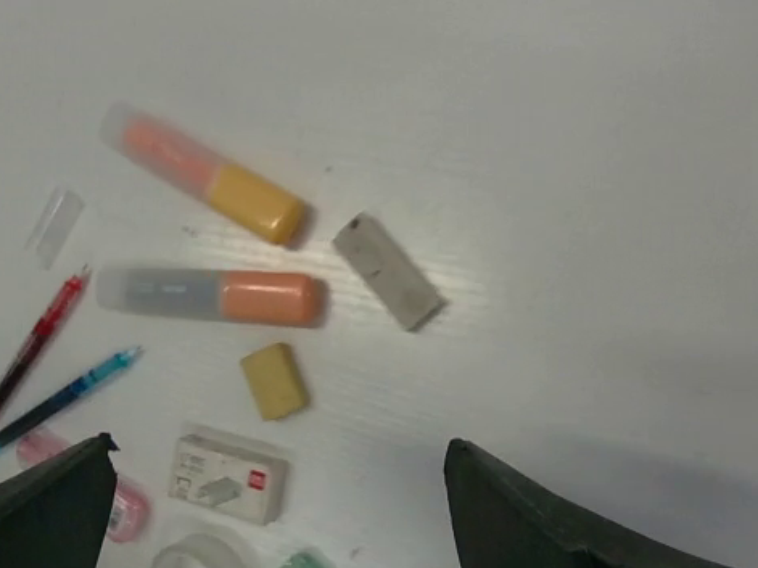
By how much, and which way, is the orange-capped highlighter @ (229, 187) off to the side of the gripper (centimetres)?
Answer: 2.9 cm left, approximately.
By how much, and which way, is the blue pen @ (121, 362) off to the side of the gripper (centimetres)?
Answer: 8.9 cm left, approximately.
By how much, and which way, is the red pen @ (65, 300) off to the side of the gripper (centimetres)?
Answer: 12.3 cm left, approximately.
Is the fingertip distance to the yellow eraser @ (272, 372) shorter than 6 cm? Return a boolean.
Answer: false
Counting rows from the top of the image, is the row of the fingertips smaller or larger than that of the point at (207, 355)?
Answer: The row number is larger for the fingertips.
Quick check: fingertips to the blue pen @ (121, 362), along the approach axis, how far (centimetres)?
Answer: Around 13.5 cm forward.
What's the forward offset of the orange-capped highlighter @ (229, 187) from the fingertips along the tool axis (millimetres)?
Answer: I'd say 173 mm.
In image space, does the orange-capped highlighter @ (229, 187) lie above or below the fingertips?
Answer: The orange-capped highlighter @ (229, 187) appears above the fingertips in the shot.
